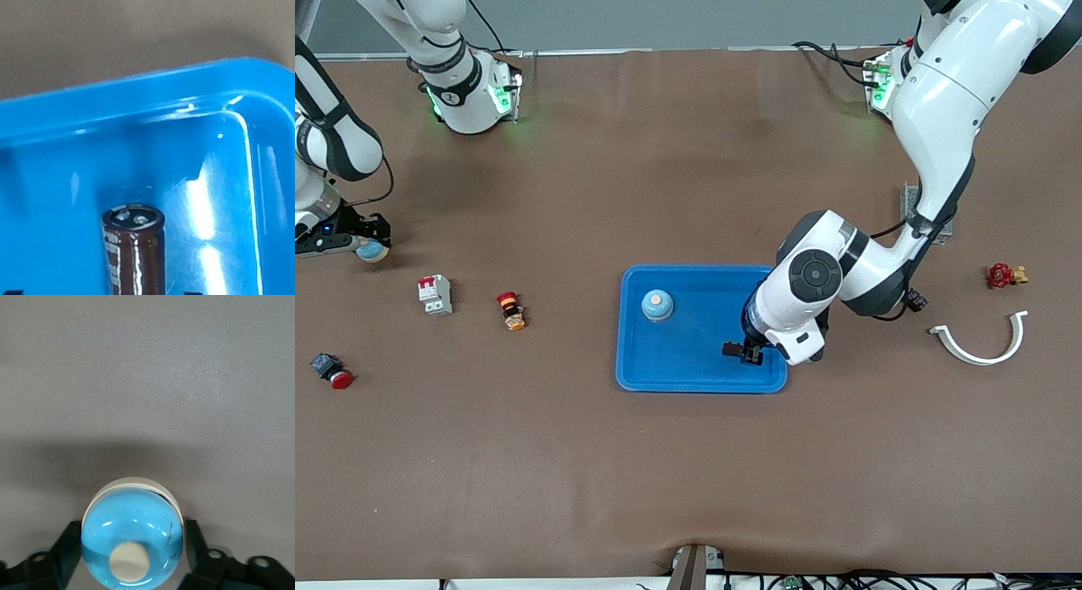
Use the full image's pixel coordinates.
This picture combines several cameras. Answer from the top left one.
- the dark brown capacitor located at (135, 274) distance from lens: 7.1 inches.
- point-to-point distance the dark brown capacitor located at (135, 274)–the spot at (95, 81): 3.5 inches.
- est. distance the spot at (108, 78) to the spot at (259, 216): 4.0 inches.
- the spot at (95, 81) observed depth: 7.4 inches.
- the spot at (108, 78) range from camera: 7.4 inches.
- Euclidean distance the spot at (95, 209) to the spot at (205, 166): 2.3 inches.
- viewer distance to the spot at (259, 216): 8.0 inches.
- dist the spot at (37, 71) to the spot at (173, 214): 3.8 inches.
